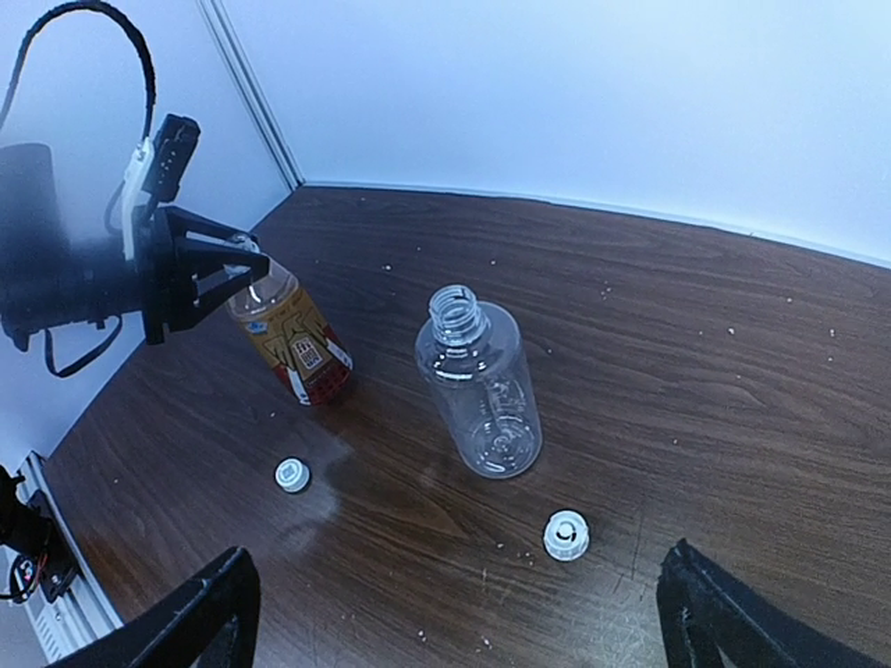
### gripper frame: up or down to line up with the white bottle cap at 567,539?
down

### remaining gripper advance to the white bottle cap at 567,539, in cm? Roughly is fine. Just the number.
16

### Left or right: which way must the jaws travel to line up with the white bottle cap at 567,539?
right

